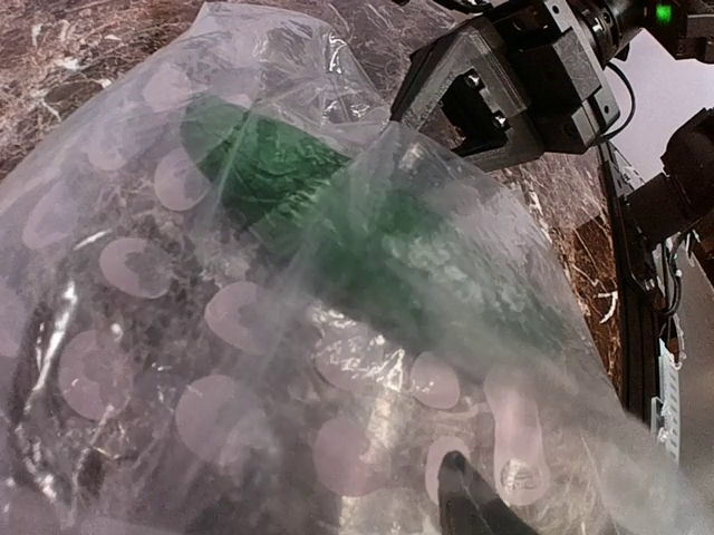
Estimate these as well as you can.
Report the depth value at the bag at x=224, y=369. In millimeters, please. 117mm
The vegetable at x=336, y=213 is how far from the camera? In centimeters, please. 16.6cm
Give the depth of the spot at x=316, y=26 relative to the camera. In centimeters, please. 22.9cm
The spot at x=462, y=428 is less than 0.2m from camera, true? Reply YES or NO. YES
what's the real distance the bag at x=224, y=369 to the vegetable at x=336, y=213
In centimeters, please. 8.3cm
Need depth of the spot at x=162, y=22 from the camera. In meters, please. 0.170m
